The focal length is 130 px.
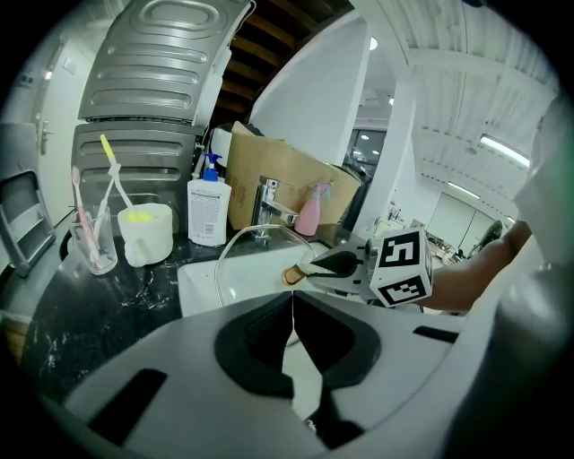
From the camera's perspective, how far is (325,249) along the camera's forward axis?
1.574ft

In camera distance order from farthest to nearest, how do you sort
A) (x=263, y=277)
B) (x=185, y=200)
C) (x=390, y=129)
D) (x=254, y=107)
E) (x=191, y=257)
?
(x=254, y=107)
(x=390, y=129)
(x=185, y=200)
(x=263, y=277)
(x=191, y=257)

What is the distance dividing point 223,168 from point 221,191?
100.3 cm

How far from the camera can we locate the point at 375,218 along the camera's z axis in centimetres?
115.0

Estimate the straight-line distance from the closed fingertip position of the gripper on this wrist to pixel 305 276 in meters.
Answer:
0.186

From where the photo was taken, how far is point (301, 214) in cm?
49.6

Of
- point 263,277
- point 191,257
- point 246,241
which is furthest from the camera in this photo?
point 246,241

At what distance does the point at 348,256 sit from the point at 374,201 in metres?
1.504

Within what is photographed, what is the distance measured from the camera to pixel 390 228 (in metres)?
1.089

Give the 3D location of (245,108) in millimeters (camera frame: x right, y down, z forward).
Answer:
(-651, -1751, 1574)

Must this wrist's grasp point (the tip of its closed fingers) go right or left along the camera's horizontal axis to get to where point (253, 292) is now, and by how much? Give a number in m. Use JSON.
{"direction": "left", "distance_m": 0.083}

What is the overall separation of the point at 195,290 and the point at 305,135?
4.109ft

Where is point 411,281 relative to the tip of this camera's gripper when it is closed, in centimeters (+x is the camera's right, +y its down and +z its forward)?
(12.7, 0.8, 0.4)

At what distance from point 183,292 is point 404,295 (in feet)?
1.082

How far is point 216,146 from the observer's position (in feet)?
3.368

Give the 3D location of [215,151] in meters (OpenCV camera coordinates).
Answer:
(-0.659, -0.667, 1.039)

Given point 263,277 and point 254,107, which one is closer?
point 263,277

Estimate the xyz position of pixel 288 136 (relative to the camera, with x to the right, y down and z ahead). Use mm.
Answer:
(-10, -875, 1183)

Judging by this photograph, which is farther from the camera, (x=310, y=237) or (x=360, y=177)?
(x=360, y=177)

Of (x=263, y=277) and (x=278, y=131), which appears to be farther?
(x=278, y=131)

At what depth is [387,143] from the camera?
1218 millimetres

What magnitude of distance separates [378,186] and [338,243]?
50.54 inches

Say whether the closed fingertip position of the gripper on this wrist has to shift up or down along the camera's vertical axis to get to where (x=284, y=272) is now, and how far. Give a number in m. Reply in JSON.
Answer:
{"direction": "down", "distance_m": 0.040}

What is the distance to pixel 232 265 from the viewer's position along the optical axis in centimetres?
28.8

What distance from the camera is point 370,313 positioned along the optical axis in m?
0.056

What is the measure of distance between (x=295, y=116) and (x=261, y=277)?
142.7 centimetres

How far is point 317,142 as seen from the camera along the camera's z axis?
94.3cm
